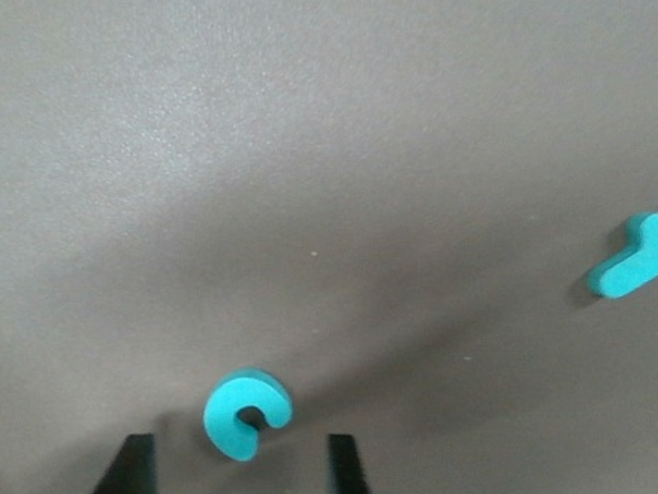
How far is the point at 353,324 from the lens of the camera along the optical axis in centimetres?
17.3

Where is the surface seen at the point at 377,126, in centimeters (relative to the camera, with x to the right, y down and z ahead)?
(1.4, -3.4, 16.7)

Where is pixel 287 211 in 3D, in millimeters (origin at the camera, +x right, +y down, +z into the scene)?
(-12, -10, 167)

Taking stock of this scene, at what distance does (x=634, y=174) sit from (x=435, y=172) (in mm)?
59

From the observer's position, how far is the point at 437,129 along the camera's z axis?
169 mm

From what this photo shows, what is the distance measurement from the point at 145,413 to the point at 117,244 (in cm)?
5.1

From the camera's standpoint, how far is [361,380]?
175 millimetres

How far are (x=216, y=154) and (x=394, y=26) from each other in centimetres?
6.2

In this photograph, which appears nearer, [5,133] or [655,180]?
[5,133]

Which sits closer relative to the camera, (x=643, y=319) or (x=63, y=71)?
(x=63, y=71)

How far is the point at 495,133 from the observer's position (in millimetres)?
171

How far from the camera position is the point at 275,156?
0.542 ft

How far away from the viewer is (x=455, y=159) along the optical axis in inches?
6.72

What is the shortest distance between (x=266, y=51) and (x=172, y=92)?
0.029m

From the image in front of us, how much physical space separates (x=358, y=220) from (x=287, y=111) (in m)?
0.037

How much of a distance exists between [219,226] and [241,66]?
4.6 centimetres

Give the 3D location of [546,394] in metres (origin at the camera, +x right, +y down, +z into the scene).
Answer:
(0.065, 0.045, 0.181)

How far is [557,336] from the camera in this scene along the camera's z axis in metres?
0.180

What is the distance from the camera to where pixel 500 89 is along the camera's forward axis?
170 mm

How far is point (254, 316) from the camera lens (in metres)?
0.170

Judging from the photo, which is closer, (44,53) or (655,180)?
(44,53)
